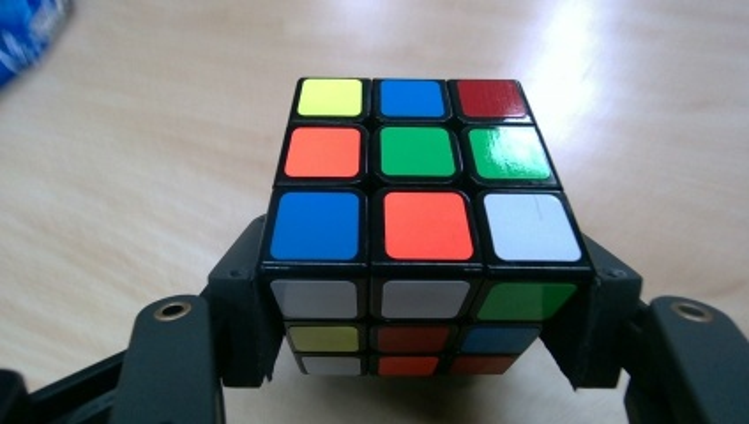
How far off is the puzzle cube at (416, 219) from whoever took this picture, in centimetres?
7.4 centimetres
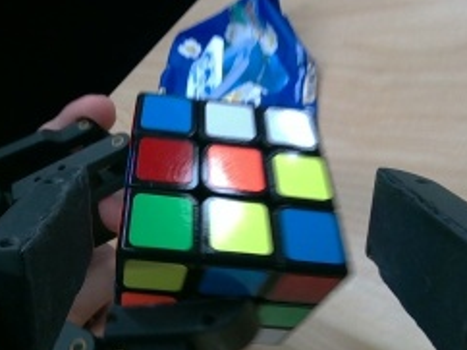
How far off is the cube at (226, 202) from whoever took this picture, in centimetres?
10.5 centimetres
